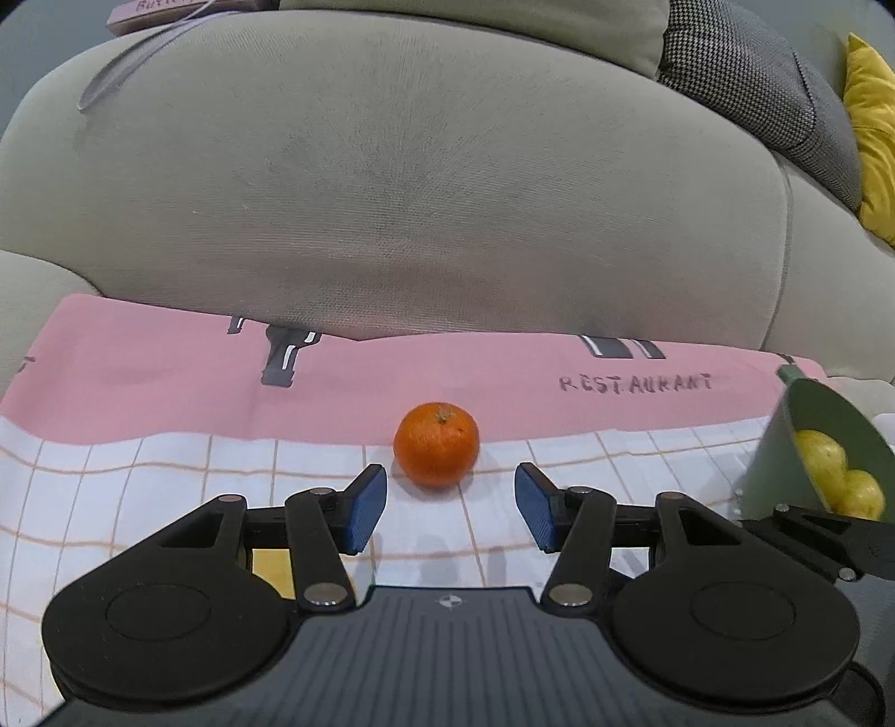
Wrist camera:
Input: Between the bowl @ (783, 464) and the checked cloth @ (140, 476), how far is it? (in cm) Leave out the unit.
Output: 34.2
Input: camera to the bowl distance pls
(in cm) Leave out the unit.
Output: 16.4
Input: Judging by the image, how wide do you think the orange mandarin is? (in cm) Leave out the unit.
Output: 4.2
